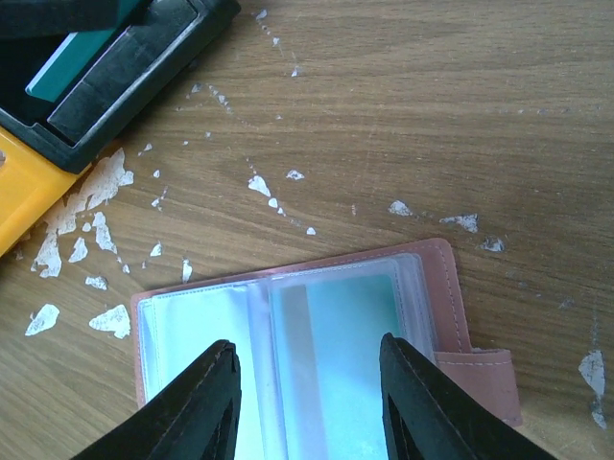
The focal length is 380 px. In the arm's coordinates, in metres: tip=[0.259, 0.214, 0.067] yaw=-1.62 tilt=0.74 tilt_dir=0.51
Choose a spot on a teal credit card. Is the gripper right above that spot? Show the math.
Teal credit card: at (331, 325)
Going straight down, the gripper lands at: (359, 340)
Offset right in the image ≈ -0.010 m
Offset up in the image ≈ 0.005 m
Image right, in the arm's axes = (cos(yaw), sin(yaw)) = (cos(-1.62), sin(-1.62)) = (-0.049, -0.999)
Image up, in the arm's axes = (-sin(yaw), cos(yaw)) = (0.999, -0.049)
Move = offset right × image right + offset up × image up = -0.010 × (-0.049, -0.999) + 0.005 × (0.999, -0.049) = (0.005, 0.010) m
Target = tip + move = (0.259, 0.214) + (0.005, 0.010) = (0.264, 0.224) m
Length of the move = √(0.005² + 0.010²) = 0.011 m
Lined up (within 0.02 m)? 0.011 < 0.02, so yes
